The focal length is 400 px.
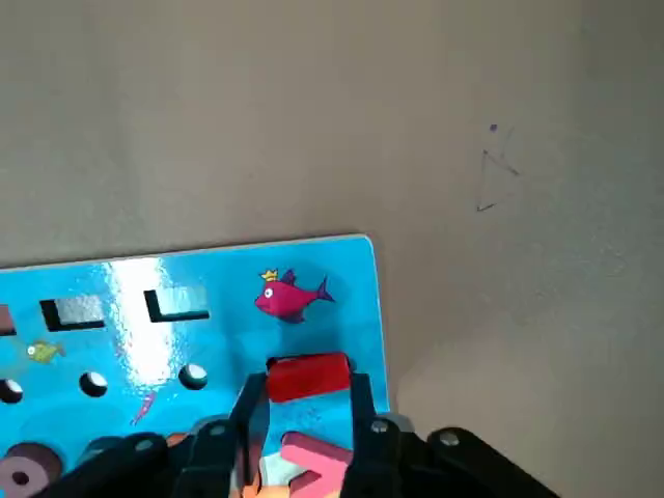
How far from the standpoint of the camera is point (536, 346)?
0.529 ft

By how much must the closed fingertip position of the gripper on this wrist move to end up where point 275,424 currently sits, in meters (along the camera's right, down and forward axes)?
(-0.016, 0.019, 0.014)

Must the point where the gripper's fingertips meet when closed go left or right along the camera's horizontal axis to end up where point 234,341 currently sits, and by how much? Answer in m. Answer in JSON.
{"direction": "left", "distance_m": 0.031}

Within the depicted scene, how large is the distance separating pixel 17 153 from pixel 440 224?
0.536 ft

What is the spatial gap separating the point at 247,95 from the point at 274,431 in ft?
0.445

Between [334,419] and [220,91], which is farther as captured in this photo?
[334,419]

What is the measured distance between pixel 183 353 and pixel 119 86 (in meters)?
0.105

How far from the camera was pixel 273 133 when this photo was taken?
146 millimetres

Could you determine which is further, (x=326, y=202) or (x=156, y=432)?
(x=156, y=432)

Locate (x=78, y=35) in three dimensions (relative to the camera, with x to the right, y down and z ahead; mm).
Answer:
(-91, -76, 141)

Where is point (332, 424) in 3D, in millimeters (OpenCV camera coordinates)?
(0, 74, 169)

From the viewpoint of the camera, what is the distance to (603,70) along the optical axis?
0.448 ft

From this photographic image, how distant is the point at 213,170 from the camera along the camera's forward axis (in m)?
0.150

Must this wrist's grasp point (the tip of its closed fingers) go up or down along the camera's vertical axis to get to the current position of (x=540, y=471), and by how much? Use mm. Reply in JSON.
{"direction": "down", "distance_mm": 43}

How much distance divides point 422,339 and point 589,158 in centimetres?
9.1

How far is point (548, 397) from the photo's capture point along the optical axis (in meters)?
0.167

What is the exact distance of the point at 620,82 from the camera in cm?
13.7

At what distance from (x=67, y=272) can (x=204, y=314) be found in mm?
57

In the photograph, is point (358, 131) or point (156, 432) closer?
point (358, 131)

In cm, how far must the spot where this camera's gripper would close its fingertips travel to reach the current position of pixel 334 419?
2.3

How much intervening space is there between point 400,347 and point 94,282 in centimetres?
12.6

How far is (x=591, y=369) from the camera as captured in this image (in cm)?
16.3

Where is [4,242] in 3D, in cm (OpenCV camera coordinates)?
(-13.3, -0.4, 16.1)

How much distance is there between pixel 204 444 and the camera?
0.102 metres

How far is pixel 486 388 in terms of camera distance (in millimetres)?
167
